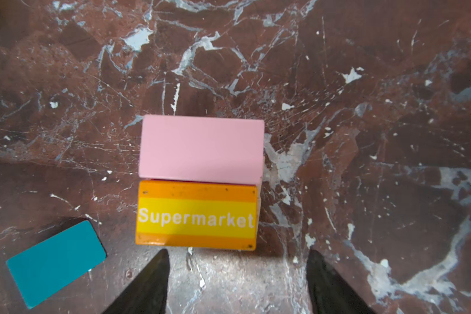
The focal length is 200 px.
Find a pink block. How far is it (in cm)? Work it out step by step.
Location: (195, 149)
Edge pixels: (141, 145), (262, 152)
Span in pixels = sqrt((262 - 141)^2 + (152 - 145)^2) = 121 px
True span ≈ 6.0 cm
Distance = focal length * true span / span in pixels = 200 * 6.0 / 121 = 9.9 cm
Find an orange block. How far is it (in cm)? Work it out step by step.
Location: (188, 213)
Edge pixels: (137, 211), (256, 218)
Span in pixels = sqrt((256 - 137)^2 + (218 - 211)^2) = 119 px
True span ≈ 5.7 cm
Distance = focal length * true span / span in pixels = 200 * 5.7 / 119 = 9.6 cm
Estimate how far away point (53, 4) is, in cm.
15.1
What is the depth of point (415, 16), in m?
0.139
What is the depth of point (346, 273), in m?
0.131
